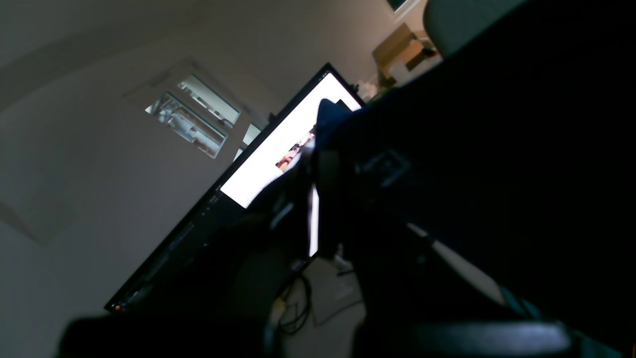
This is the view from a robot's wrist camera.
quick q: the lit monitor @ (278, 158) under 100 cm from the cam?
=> Yes.
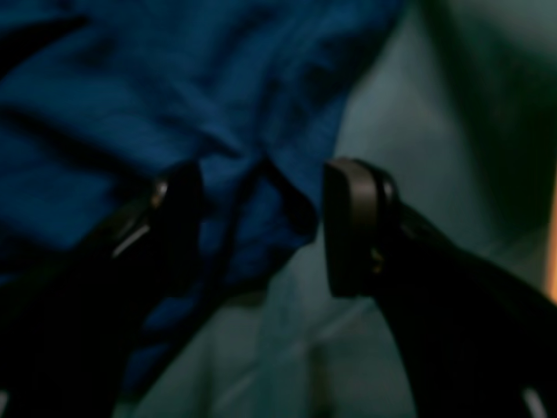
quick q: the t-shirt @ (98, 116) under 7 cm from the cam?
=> No.
